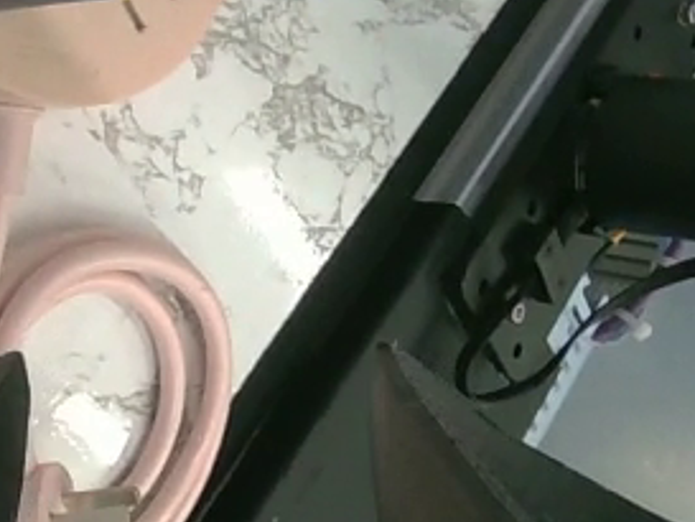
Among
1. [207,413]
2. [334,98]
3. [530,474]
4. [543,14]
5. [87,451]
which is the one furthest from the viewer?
[543,14]

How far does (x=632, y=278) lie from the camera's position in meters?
0.461

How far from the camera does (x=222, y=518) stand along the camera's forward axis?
316 mm

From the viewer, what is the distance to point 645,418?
53.0 cm

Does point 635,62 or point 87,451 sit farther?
point 635,62

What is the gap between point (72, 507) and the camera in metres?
0.241

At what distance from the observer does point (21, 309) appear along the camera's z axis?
0.771ft

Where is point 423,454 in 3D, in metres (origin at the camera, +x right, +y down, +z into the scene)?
(0.008, 0.022, 0.115)

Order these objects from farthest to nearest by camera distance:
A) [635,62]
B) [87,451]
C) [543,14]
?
[635,62], [543,14], [87,451]

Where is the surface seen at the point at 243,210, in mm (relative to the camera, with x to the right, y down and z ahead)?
(-31, -15, 294)

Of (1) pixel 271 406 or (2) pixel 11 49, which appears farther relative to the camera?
(1) pixel 271 406

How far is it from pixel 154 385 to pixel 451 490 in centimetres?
19.0

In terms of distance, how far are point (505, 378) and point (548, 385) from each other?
4.4cm

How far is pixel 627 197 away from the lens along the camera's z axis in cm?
39.7

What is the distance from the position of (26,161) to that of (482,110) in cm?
20.6

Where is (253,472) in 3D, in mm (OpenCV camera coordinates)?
(-31, 68, 324)

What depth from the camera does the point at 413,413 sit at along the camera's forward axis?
0.120m

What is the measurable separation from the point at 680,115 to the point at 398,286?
123mm

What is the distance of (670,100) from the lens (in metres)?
0.388

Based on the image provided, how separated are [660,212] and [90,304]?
0.229 metres

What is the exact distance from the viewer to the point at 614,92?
0.404m

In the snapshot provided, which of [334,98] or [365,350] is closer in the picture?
[334,98]
